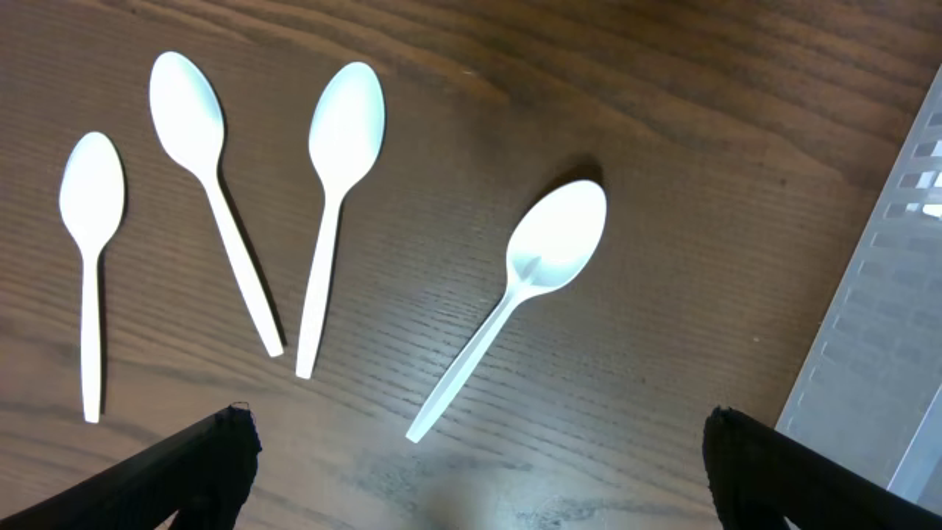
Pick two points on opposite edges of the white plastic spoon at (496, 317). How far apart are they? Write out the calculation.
True size ≈ 16.8 cm
Opposite edges: (408, 436), (597, 184)
Size in the image = sqrt((597 - 408)^2 + (436 - 184)^2) = 315 px
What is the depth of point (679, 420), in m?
0.248
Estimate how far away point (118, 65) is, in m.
0.250
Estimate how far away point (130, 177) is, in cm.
25.9
